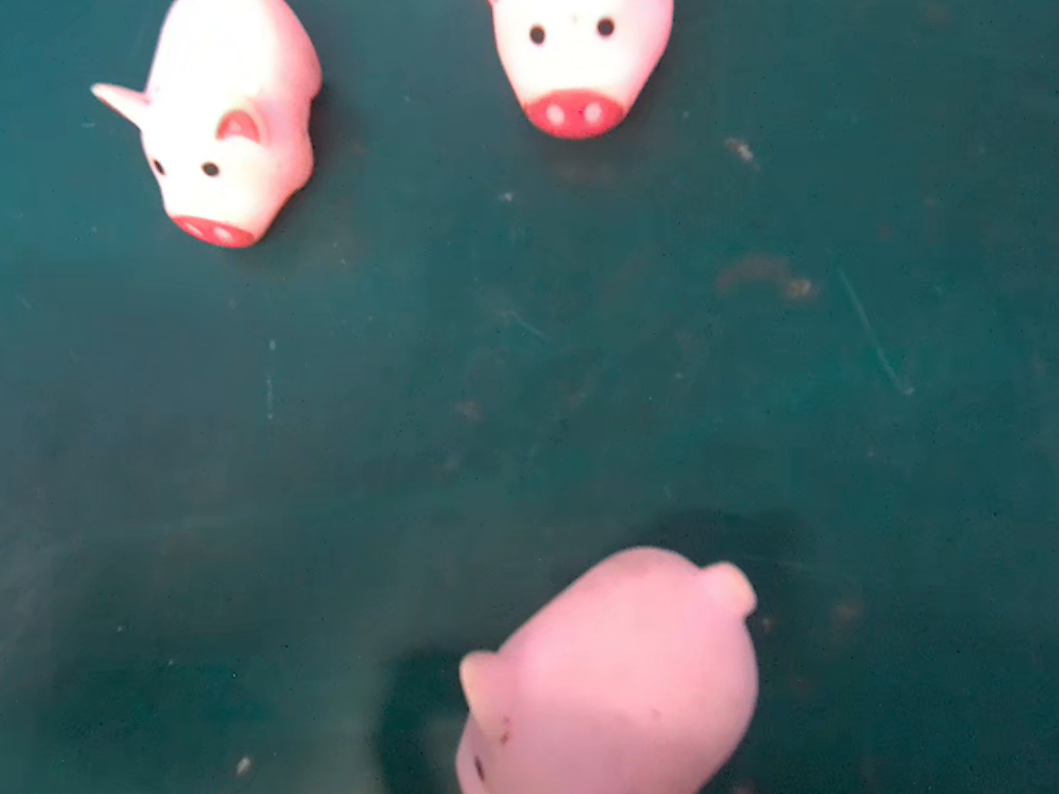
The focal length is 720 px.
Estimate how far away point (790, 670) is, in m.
0.11
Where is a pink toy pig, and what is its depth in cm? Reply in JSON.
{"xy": [221, 111], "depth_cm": 13.6}
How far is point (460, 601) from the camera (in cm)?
13.0
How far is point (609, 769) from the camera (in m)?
0.09
